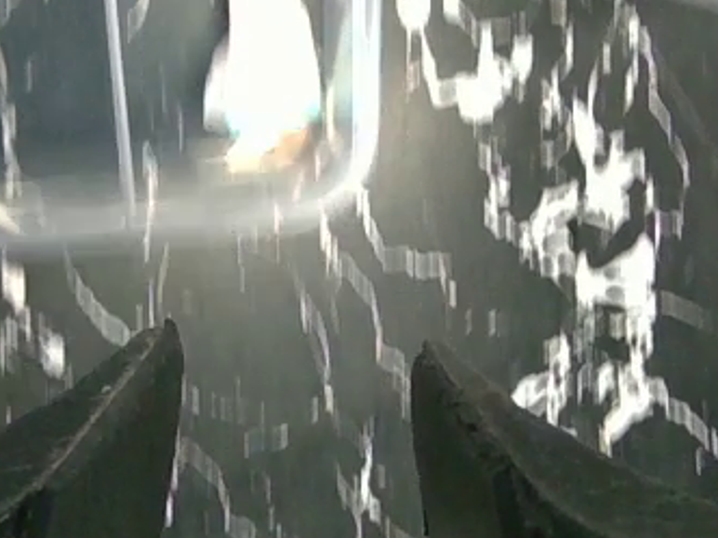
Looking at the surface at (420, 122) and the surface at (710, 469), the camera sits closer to the surface at (420, 122).
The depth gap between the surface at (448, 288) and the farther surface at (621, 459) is 5.0 cm.
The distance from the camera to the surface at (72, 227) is 20.9 cm.
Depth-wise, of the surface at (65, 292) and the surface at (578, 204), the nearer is the surface at (65, 292).
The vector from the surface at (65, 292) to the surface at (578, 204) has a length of 14.7 cm.
